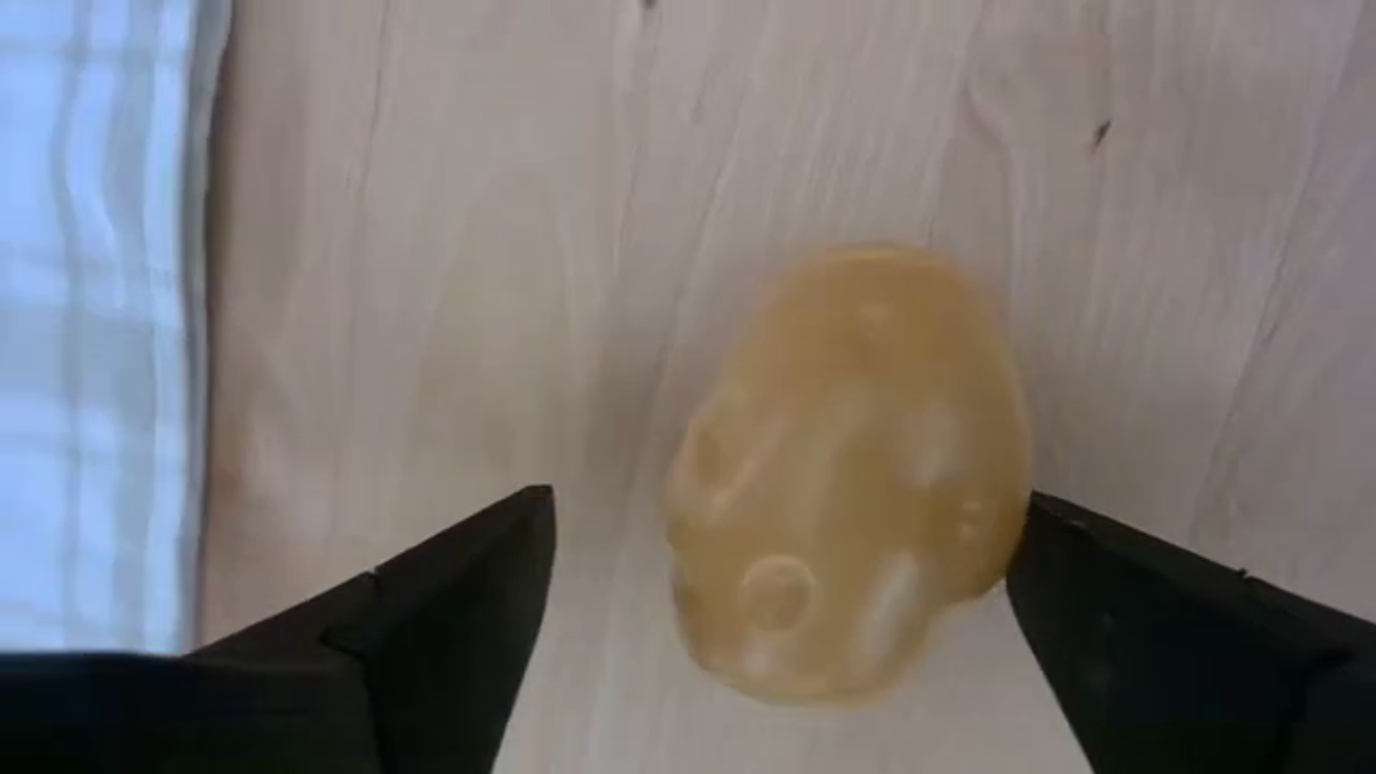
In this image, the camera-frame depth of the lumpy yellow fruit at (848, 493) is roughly 8.3 cm.
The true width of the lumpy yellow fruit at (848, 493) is 4.5 cm.
